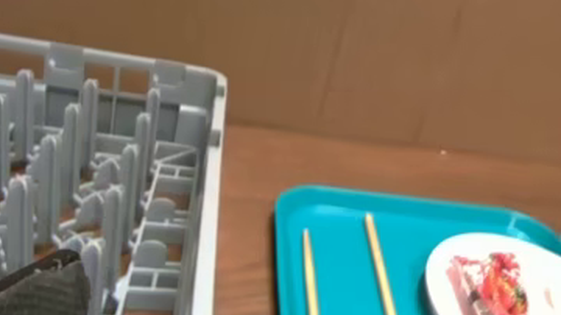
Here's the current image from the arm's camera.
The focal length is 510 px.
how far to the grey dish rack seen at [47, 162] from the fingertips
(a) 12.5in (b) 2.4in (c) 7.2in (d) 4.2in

(a) 12.5in

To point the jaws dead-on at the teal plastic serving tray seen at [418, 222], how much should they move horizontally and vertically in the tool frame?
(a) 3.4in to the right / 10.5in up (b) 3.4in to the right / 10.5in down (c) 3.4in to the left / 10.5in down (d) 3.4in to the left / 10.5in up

(b) 3.4in to the right / 10.5in down

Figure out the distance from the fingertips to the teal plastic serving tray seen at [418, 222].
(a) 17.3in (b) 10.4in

(a) 17.3in

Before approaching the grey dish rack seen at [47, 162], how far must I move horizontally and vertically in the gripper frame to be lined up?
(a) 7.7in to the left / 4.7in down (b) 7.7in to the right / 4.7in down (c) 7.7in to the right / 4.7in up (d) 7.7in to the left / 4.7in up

(a) 7.7in to the left / 4.7in down

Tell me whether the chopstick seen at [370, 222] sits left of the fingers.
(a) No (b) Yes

(a) No

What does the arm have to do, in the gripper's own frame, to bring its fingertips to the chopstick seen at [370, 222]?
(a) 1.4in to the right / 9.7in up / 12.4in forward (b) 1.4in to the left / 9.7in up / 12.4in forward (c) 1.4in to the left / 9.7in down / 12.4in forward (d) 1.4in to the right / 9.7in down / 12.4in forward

(d) 1.4in to the right / 9.7in down / 12.4in forward

